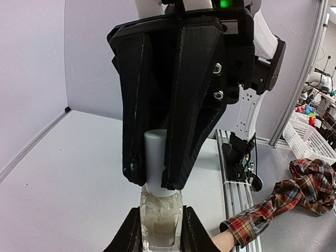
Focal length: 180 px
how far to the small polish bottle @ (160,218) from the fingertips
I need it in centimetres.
My estimate: 2 centimetres.
